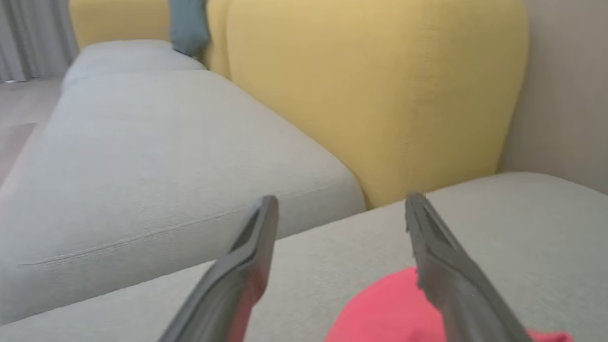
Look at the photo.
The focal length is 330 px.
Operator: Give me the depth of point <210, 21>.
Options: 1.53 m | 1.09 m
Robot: 1.53 m
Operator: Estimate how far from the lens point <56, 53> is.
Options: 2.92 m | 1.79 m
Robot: 2.92 m
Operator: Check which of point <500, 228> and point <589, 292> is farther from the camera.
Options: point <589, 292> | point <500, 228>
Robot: point <500, 228>
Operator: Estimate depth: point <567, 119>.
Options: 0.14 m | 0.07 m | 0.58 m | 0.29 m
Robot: 0.58 m
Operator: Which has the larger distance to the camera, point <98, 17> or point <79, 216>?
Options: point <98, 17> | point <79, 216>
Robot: point <98, 17>
